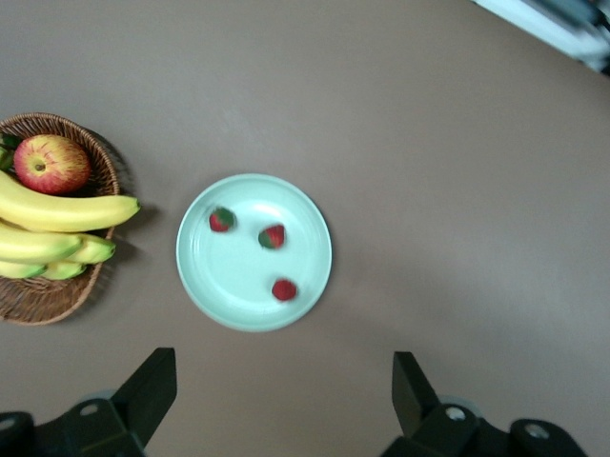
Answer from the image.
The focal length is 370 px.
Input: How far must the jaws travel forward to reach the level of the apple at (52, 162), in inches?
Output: 10.5in
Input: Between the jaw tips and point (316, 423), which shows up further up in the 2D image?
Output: The jaw tips
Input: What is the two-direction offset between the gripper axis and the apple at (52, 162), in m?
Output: Left: 0.282m and up: 0.120m
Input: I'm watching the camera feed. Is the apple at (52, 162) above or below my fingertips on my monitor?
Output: Above
